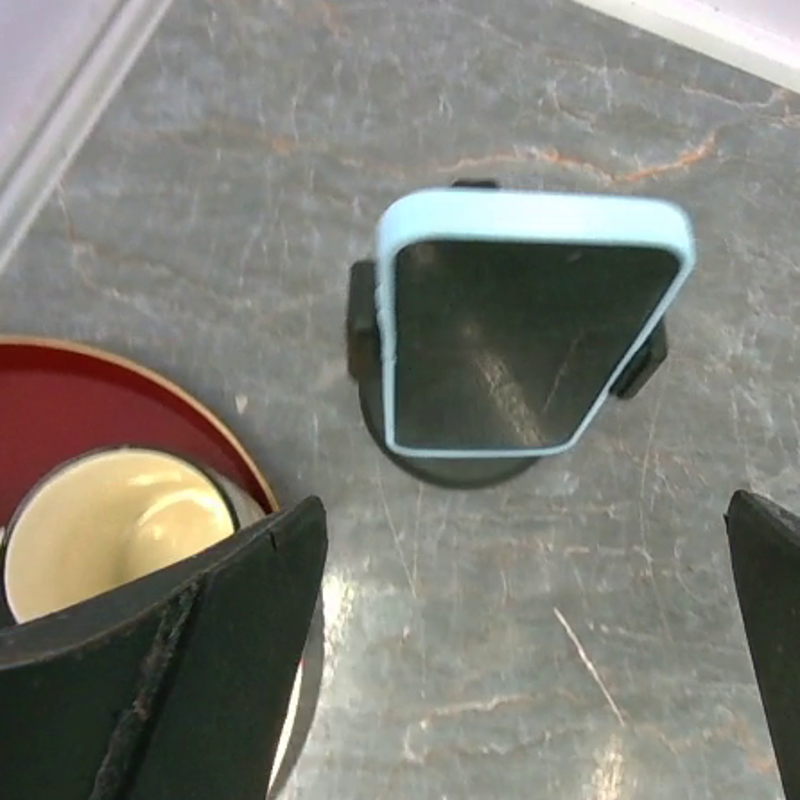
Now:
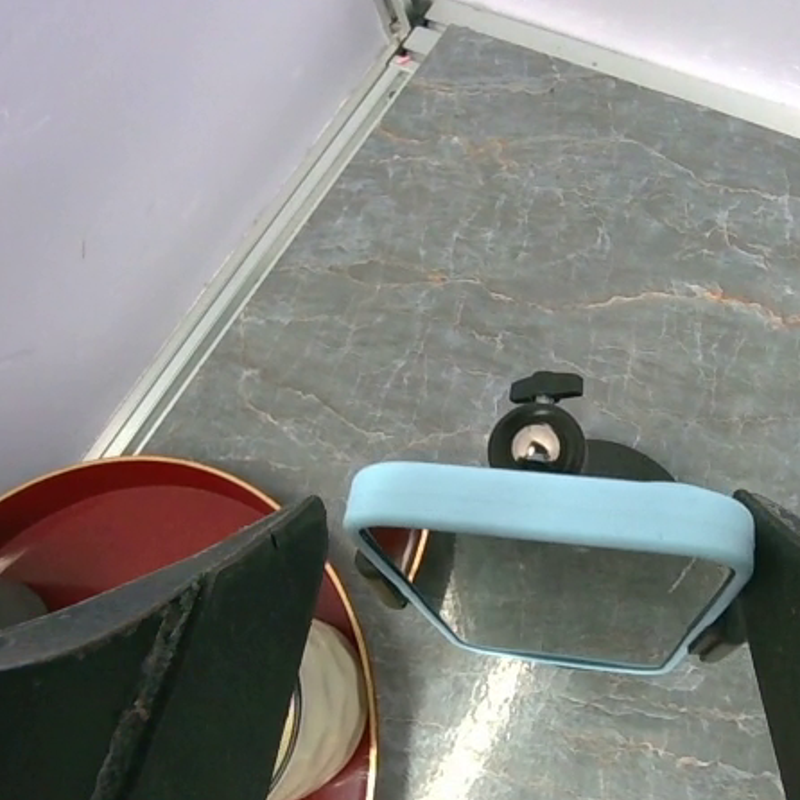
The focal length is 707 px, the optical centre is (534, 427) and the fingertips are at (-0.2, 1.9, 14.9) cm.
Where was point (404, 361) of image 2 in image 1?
[260, 228]
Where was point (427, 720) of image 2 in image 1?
[338, 557]
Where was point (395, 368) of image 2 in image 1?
[251, 236]
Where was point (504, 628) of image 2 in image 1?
[433, 425]
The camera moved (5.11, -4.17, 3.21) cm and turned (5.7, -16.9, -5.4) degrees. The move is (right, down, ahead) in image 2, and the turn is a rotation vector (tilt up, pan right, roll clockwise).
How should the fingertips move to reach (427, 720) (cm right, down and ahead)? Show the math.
Same point in image 1: (338, 557)
Lens distortion: small
Without the rotation = (338, 557) rotated by (-5.7, 16.9, 5.4) degrees = (535, 616)
Parallax in x = 535 − 427 = 108 px
Pixels from centre = 535 − 534 = 1 px
Depth = (focal length × move right − pixels from centre × move ahead) ÷ parallax = (707 × 5.11 − 1 × 3.21) ÷ 108 = (3612.77 − 3.21) ÷ 108 = 3609.56 ÷ 108 = 33.4 cm
Right of the camera = (x − centre x) × depth ÷ focal length = (427 − 534) × 33.4 ÷ 707 = -5.1 cm
Down from the camera = (y − centre y) × depth ÷ focal length = (720 − 427) × 33.4 ÷ 707 = 13.8 cm
Offset = (right, down, depth) − fingertips = (-5.1, 13.8, 33.4) − (-0.2, 1.9, 14.9) = (-4.9, 11.9, 18.5) cm
Would closing now pinch that exact spot? no
